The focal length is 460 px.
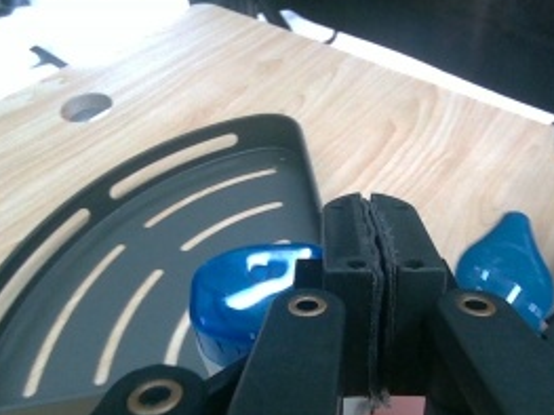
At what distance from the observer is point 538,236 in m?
0.34

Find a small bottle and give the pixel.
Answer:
(251,291)

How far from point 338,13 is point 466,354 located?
1645 millimetres

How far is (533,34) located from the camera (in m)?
1.12

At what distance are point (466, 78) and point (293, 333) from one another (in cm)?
143.4

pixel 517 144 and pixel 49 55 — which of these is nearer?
pixel 517 144

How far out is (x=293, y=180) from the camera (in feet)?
1.29

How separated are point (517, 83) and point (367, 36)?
51.7cm

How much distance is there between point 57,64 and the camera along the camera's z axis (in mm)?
1708

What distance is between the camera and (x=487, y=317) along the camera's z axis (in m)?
0.07

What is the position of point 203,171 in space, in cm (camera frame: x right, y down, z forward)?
(-6.3, -3.1, 40.6)

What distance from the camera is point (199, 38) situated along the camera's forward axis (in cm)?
57.3

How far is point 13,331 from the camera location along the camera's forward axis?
1.021ft

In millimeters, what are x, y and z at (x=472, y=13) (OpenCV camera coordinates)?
(533, -527, 1204)

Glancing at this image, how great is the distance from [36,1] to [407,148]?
2123 millimetres

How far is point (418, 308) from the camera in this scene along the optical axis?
0.08 meters

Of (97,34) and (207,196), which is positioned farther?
(97,34)

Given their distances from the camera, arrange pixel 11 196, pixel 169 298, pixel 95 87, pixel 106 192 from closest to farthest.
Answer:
pixel 169 298 → pixel 106 192 → pixel 11 196 → pixel 95 87
